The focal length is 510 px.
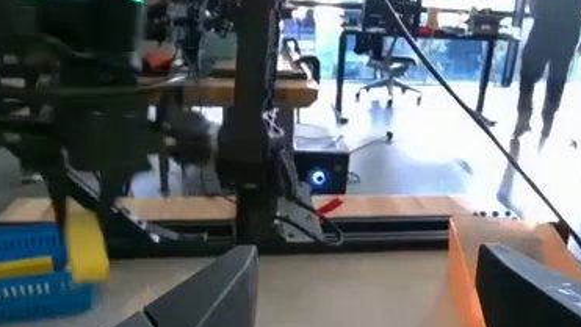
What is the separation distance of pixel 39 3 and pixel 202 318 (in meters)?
0.28

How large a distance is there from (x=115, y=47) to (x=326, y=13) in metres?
3.96

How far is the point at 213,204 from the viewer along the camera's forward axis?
761mm

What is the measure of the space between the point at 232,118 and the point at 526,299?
1.718ft

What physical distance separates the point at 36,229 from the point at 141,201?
0.20 m

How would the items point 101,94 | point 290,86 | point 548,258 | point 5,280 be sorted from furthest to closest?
point 290,86, point 548,258, point 5,280, point 101,94

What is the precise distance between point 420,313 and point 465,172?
8.620 feet

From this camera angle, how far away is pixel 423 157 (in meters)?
3.24

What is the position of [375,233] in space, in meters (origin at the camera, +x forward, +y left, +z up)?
(0.669, -0.114, -0.094)

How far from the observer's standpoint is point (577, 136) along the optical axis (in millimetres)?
3720

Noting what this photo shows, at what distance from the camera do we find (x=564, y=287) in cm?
7.8

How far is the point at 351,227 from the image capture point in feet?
2.23

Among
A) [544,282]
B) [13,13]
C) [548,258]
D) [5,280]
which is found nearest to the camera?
[544,282]

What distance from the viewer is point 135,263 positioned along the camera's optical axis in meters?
0.62

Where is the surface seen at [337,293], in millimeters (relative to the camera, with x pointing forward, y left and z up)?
(568, -54, -147)

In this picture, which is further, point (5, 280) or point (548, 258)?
point (548, 258)

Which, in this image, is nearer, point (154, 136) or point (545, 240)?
point (154, 136)

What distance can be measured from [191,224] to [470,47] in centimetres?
410.0

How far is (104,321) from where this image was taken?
1.702 ft

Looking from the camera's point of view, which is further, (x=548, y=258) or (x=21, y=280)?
(x=548, y=258)

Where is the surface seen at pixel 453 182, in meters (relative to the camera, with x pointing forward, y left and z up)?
(2.850, -0.937, -0.107)

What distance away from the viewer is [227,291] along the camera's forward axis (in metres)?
0.08

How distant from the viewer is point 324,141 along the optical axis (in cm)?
225.5
